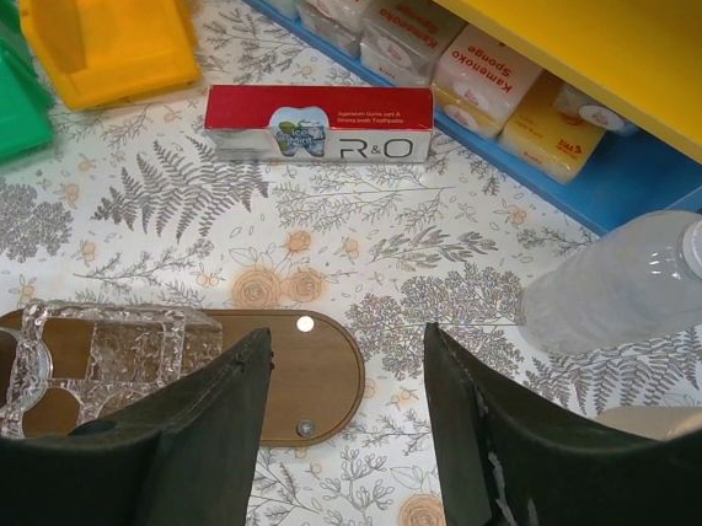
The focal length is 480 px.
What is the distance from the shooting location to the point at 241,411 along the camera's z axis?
109 mm

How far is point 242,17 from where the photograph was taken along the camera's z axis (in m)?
0.47

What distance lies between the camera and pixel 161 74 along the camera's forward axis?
1.382 feet

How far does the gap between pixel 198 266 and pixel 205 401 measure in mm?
337

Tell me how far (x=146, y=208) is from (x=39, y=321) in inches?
6.28

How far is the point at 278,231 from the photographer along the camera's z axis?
1.362ft

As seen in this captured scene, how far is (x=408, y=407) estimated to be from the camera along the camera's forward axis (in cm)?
37.5

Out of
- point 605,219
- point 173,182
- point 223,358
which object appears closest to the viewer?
point 223,358

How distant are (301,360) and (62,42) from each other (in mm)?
350

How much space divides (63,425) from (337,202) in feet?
0.90

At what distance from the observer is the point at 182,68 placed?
1.378 ft

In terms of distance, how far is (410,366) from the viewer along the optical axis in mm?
383

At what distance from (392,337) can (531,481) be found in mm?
331

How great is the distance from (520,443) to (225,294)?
0.36m

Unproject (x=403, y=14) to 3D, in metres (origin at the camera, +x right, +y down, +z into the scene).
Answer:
(0.042, -0.198, 0.388)

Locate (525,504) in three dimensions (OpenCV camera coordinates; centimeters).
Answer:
(2.3, 3.2, 6.2)

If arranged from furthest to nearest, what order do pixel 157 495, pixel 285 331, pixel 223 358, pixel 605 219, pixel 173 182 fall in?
pixel 173 182
pixel 605 219
pixel 285 331
pixel 223 358
pixel 157 495

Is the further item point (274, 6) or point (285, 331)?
point (274, 6)

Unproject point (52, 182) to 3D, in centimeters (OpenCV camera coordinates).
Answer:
(-26.9, -7.2, 43.3)

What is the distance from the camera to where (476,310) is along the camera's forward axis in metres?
0.39

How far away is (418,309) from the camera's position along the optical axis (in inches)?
15.54

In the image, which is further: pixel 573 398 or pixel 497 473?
pixel 573 398

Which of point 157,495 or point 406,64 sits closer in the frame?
point 157,495
